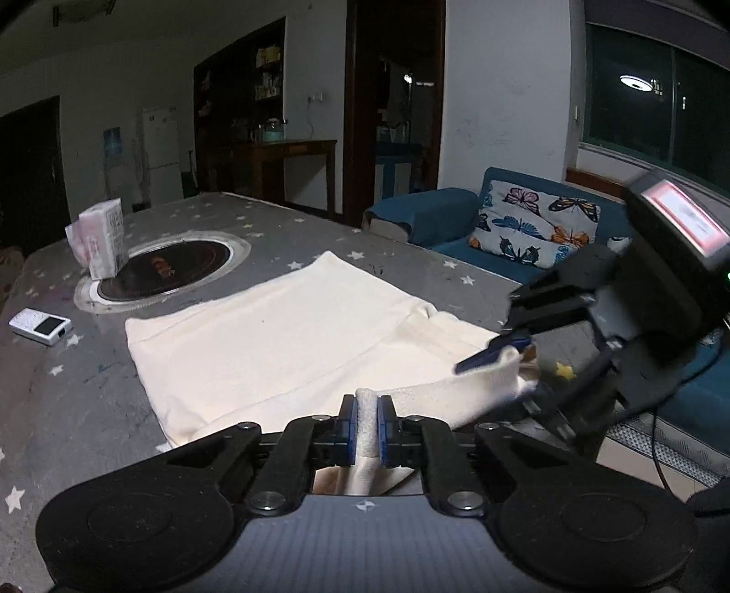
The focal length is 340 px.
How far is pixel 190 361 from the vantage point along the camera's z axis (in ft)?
0.88

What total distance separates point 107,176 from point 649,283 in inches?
198.30

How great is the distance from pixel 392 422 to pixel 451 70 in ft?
7.22

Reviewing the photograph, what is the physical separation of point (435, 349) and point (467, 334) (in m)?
0.04

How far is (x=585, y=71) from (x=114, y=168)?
5094 mm

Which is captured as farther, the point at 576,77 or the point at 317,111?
the point at 317,111

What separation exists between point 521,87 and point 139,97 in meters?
4.51

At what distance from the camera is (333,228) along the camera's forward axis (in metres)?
0.63

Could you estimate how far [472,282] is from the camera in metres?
0.43

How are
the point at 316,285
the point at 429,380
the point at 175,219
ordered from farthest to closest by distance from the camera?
the point at 175,219
the point at 316,285
the point at 429,380

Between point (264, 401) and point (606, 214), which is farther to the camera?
point (606, 214)

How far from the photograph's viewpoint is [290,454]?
0.08 m

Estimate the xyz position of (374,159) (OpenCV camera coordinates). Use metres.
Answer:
(0.064, -1.359, 2.629)

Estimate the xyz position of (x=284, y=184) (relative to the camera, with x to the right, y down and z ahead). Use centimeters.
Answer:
(-80.4, -133.9, 306.2)

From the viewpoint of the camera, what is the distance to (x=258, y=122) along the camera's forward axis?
3054 millimetres

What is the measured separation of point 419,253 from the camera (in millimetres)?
517

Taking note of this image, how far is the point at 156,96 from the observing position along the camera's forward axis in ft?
10.39

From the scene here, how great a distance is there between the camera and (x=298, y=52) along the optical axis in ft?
7.39

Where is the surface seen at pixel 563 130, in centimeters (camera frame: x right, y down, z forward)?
(104.7, -101.7, 137.3)

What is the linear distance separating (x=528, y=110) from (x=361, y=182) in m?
1.50

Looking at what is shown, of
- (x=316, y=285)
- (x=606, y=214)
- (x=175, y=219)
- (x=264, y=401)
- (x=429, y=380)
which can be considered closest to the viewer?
(x=264, y=401)

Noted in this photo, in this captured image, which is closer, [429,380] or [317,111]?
[429,380]

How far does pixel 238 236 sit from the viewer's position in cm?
58.7
